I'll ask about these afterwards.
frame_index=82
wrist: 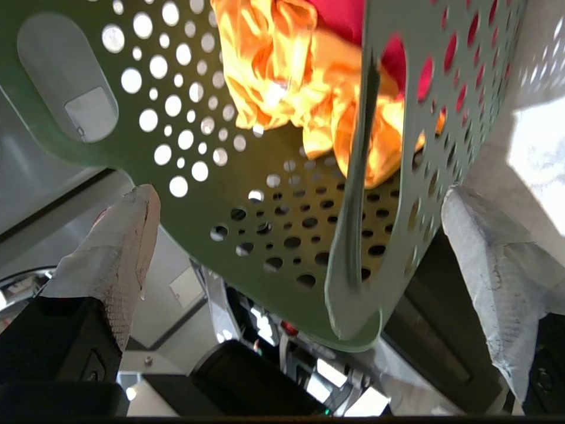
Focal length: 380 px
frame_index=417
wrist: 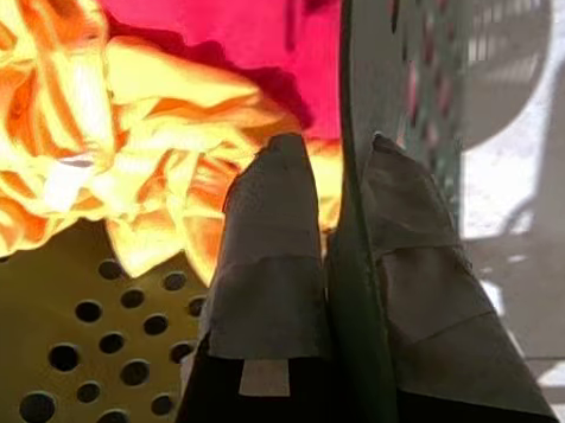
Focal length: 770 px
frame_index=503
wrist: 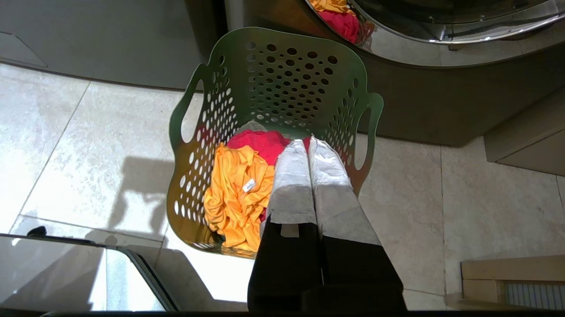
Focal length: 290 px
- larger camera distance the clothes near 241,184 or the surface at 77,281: the clothes near 241,184
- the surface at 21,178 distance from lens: 677 millimetres
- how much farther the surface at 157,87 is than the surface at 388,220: 109 millimetres
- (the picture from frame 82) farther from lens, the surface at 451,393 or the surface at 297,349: the surface at 297,349
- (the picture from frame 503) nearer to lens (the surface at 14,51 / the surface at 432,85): the surface at 432,85
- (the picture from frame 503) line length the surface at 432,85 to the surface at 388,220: 331 millimetres
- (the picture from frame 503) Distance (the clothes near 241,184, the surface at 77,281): 278 millimetres
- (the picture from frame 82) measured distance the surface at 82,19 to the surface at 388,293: 304 millimetres
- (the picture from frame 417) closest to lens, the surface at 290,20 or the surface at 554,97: the surface at 290,20
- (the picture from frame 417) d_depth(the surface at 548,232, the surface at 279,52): 222 millimetres
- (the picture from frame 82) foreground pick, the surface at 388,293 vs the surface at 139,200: the surface at 139,200
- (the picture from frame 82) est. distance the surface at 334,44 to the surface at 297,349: 513 millimetres
